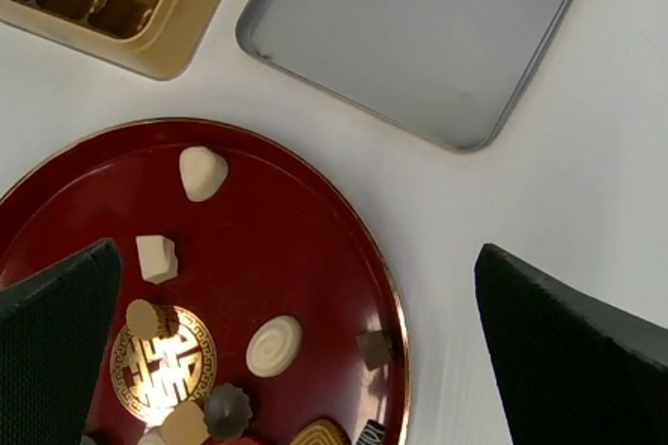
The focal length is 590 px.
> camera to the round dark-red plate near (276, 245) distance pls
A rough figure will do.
36 cm
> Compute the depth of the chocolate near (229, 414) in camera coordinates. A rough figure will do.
32 cm
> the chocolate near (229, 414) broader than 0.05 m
No
